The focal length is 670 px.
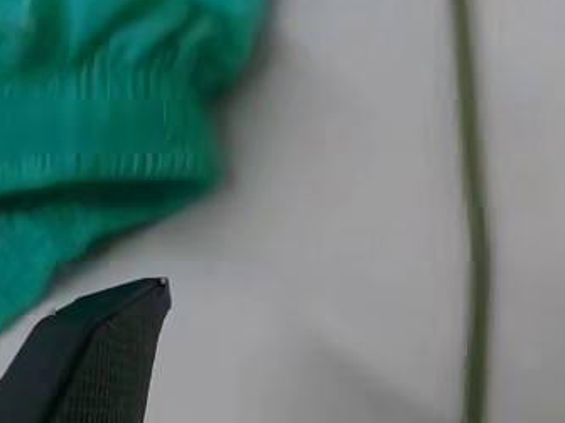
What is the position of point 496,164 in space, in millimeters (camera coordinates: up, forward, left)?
(11, 153, -50)

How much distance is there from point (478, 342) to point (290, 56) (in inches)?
3.29

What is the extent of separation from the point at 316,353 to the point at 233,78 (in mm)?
71

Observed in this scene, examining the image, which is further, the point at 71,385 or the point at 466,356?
the point at 466,356

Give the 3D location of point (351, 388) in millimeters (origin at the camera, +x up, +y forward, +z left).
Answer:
(-37, 139, -15)

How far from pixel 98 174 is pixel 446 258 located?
8.1 centimetres

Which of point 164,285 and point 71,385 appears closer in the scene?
point 71,385

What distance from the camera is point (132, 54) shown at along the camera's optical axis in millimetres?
154

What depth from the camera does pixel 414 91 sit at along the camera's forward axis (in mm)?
163

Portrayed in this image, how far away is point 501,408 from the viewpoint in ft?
0.433

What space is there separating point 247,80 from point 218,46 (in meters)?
0.011

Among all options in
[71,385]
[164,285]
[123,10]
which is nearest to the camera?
[71,385]

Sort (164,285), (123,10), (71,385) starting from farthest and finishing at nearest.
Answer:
(123,10) → (164,285) → (71,385)

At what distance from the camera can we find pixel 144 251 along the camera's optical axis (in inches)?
6.09

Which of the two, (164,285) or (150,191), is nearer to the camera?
(164,285)

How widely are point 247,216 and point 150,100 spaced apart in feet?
0.114

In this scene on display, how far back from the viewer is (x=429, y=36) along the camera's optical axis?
169 millimetres

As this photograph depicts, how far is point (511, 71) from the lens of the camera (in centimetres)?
16.2

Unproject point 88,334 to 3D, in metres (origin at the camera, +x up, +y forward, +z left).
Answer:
(-0.014, 0.075, 0.021)

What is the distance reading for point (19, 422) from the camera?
0.063 meters

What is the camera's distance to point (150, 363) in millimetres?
95

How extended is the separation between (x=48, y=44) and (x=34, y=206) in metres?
0.038

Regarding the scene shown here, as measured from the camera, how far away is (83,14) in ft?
0.496
